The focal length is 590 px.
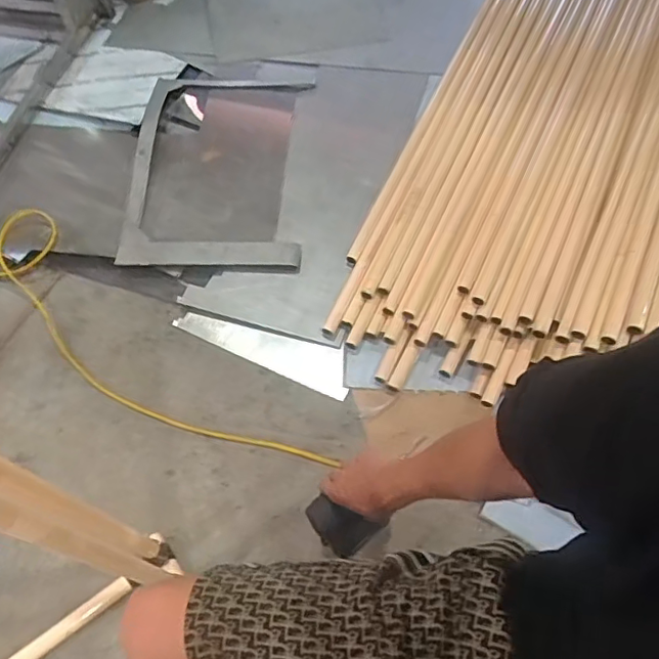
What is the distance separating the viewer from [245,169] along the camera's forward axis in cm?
138.5

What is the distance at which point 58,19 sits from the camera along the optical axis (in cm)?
159.1

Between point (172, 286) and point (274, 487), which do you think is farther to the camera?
point (172, 286)

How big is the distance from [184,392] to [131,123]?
70.8 cm

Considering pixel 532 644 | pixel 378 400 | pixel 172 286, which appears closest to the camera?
pixel 532 644

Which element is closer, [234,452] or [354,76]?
[234,452]

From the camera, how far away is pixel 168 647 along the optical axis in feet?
1.786

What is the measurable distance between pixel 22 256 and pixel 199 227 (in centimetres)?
39.6

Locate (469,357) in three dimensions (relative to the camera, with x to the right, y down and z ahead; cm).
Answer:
(26.7, 5.4, 112.8)

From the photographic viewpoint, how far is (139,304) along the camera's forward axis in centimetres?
125.8

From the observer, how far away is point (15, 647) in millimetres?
974

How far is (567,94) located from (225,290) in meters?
0.959

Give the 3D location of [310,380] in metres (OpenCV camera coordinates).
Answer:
(-0.037, 0.100, 1.161)

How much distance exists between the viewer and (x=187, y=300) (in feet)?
4.013

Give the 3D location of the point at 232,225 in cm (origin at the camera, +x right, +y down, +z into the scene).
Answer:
(-20.9, -22.5, 127.6)

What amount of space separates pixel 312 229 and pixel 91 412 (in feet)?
2.011

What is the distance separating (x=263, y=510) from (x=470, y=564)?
0.610 meters

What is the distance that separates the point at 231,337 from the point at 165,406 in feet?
0.629

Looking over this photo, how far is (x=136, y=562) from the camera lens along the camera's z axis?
2.450 feet

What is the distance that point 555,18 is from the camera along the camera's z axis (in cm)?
163.1

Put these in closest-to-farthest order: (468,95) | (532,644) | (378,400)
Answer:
(532,644) < (378,400) < (468,95)

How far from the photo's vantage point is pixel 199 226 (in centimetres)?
126.6

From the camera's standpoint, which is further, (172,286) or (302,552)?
(172,286)
